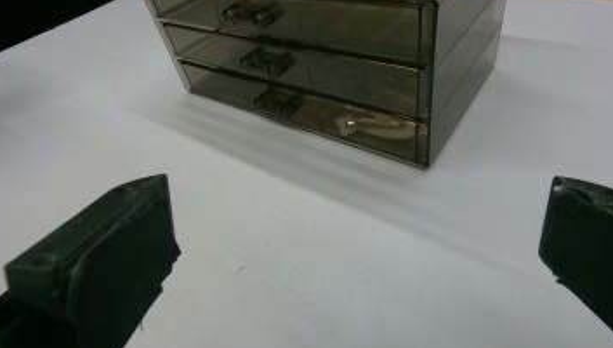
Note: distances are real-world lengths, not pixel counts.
**Question:** distance the spot at pixel <336, 303> and the spot at pixel <467, 192>
**Answer:** 9.7 cm.

**Question:** distance the spot at pixel <303, 129> and the spot at pixel <184, 298>
**Answer:** 13.7 cm.

**Question:** distance the spot at pixel <216, 347> and the spot at pixel <533, 207>
**Answer:** 17.4 cm.

**Question:** Which is more close to camera, the spot at pixel <336, 303> or the spot at pixel <303, 129>?
**Answer:** The spot at pixel <336, 303>.

**Question:** Seen from the camera, which is farther off, the spot at pixel <294, 162> or the spot at pixel <216, 347>?
**Answer:** The spot at pixel <294, 162>.

**Question:** Estimate how far from the lens the spot at pixel <184, 298> is.
**Answer:** 19.9 cm.

**Question:** does the spot at pixel <467, 192> exceed 10 cm in distance from the camera
**Answer:** Yes.

**Question:** depth of the spot at pixel <533, 207>
**Answer:** 19.5 cm.

